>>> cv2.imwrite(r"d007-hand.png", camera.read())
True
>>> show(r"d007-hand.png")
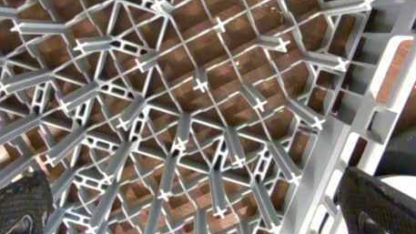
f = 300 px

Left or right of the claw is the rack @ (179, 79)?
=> left
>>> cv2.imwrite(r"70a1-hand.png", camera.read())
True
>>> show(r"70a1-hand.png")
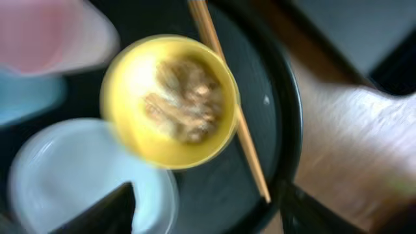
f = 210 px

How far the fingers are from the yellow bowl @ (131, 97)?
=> 6.1 in
